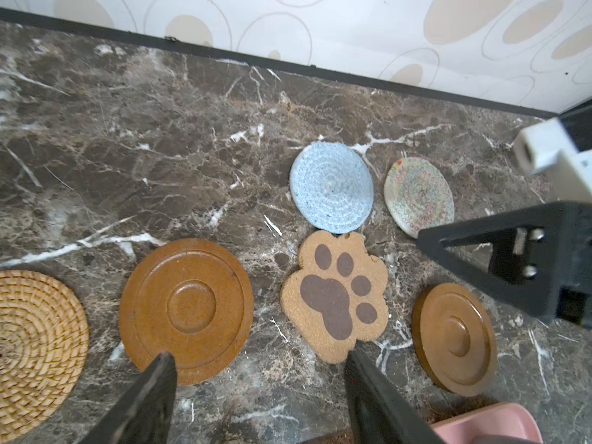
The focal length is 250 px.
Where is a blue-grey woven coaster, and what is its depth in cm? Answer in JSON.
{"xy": [331, 186], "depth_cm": 29.1}
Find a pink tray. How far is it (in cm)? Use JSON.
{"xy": [490, 423], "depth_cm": 27.1}
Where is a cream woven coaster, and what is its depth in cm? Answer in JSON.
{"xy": [419, 201], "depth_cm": 32.4}
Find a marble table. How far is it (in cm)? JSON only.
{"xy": [98, 154], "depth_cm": 23.4}
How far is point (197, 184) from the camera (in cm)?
25.3
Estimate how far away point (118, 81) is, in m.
0.257
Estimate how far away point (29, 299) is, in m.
0.189
